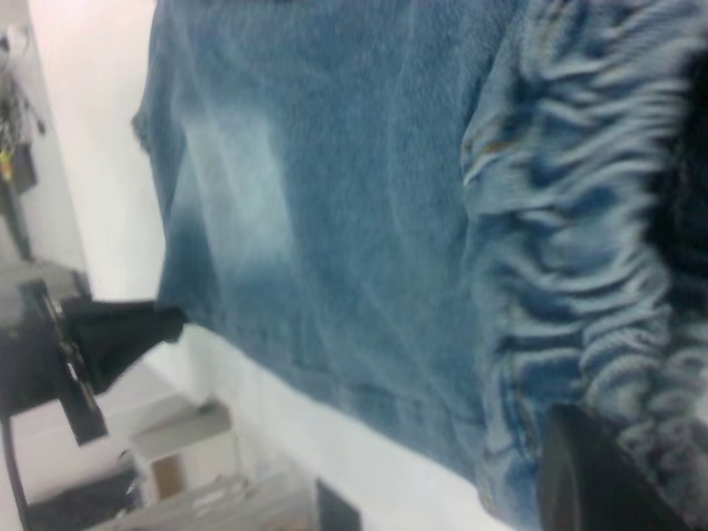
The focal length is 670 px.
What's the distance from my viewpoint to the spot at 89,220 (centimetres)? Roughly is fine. around 75 cm
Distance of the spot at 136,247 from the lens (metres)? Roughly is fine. around 0.60 m
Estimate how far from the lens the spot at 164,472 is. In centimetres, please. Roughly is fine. around 333 cm
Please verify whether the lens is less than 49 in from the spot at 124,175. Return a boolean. true
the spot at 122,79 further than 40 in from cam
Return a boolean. false
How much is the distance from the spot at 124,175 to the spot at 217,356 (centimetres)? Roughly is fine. around 20 cm
